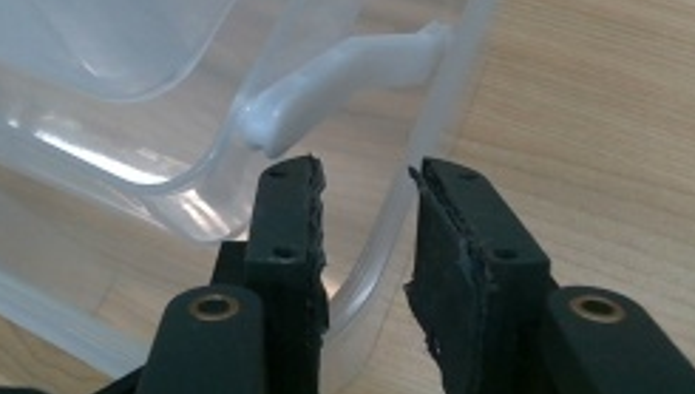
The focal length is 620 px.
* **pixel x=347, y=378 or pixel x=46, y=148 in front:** pixel x=347, y=378
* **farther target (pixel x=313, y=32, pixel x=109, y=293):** pixel x=313, y=32
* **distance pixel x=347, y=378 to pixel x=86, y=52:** 17.3 centimetres
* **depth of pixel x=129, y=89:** 24.6 centimetres
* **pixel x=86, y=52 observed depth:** 25.5 centimetres
